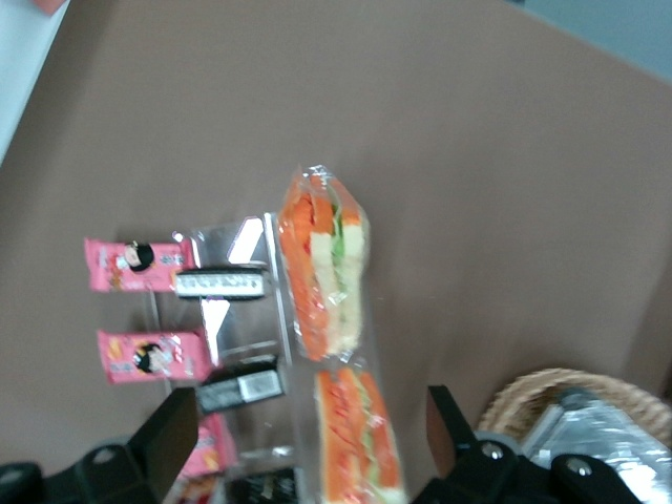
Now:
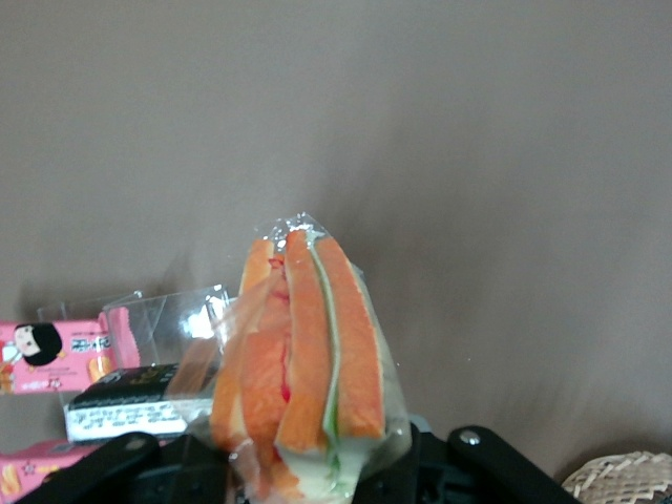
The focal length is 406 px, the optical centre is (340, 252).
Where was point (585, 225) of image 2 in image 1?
[517, 204]
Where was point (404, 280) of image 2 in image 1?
[386, 237]
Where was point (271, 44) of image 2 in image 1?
[299, 70]
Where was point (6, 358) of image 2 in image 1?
[118, 265]
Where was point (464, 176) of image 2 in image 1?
[430, 166]
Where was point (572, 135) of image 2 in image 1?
[508, 140]
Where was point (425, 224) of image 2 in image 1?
[402, 198]
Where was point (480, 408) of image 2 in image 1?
[438, 335]
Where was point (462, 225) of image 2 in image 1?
[428, 200]
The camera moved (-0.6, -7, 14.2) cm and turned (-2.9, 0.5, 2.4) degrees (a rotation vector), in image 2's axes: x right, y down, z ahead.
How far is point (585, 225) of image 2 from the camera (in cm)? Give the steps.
In image 1: (517, 204)
Lens distortion: small
With the camera's turn undone = (517, 204) rotated by (2.9, -0.5, -2.4) degrees = (512, 176)
Parallax in x = 512 - 585 = -73 px
Pixels from centre = 512 - 340 = 172 px
Depth = (focal length × move right - pixels from centre × move ahead) / parallax = (406 × (-0.6) - 172 × 14.2) / (-73) = (-243.6 - 2442.4) / (-73) = -2686 / (-73) = 36.8 cm
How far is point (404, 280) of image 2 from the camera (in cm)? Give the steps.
In image 1: (386, 237)
Lens distortion: small
With the camera's turn undone = (386, 237) rotated by (2.9, -0.5, -2.4) degrees = (381, 215)
Parallax in y = 215 - 280 = -65 px
Pixels from centre = 215 - 252 = -37 px
Depth = (focal length × move down - pixels from centre × move ahead) / parallax = (406 × (-7) - (-37) × 14.2) / (-65) = (-2842 - (-525.4)) / (-65) = -2316.6 / (-65) = 35.6 cm
